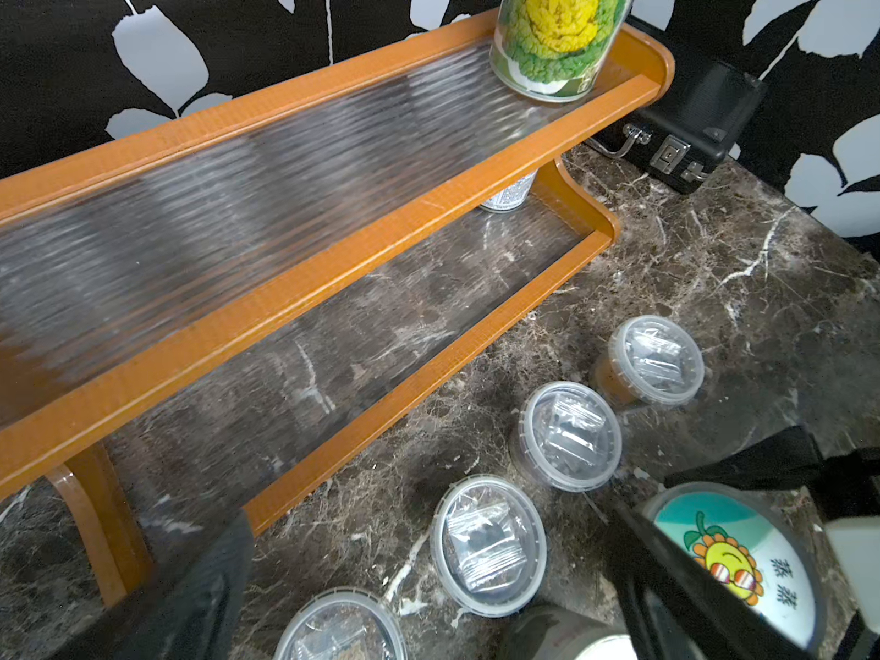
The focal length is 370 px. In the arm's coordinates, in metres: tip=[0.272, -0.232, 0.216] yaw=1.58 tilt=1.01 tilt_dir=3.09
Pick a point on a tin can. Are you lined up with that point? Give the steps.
Tin can: at (554, 37)
Where the gripper would land, going straight down: (401, 548)
Offset right in the picture ≈ 0.080 m
Offset up in the picture ≈ 0.259 m
Picture right, in the arm's axes = (cos(yaw), sin(yaw)) = (cos(1.58), sin(1.58)) = (-0.009, 1.000)
Picture up, in the arm's axes = (-sin(yaw), cos(yaw)) = (-1.000, -0.009)
Move = offset right × picture right + offset up × picture up = 0.080 × (-0.009, 1.000) + 0.259 × (-1.000, -0.009) = (-0.260, 0.078) m
Target = tip + move = (0.272, -0.232) + (-0.260, 0.078) = (0.012, -0.154) m
Distance to move = √((-0.260)² + 0.078²) = 0.271 m
Lined up (within 0.02 m)? 0.271 ≥ 0.02, so no
